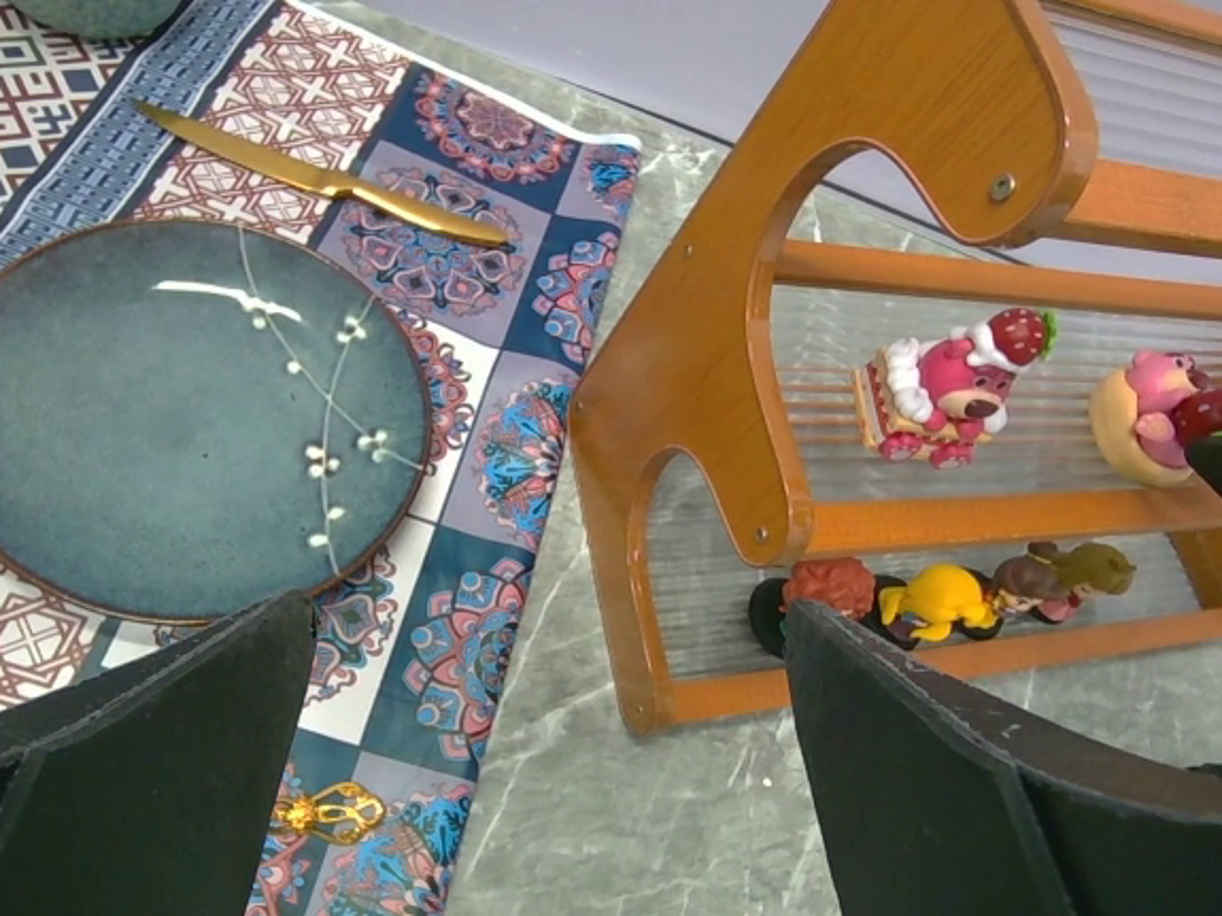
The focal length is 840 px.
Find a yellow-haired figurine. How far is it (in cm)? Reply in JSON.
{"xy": [946, 596], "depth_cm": 43.0}
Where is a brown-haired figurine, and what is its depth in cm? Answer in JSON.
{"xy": [1091, 572], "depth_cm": 48.6}
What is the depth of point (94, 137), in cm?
44.5
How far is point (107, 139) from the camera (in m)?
0.447
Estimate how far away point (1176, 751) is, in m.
0.549
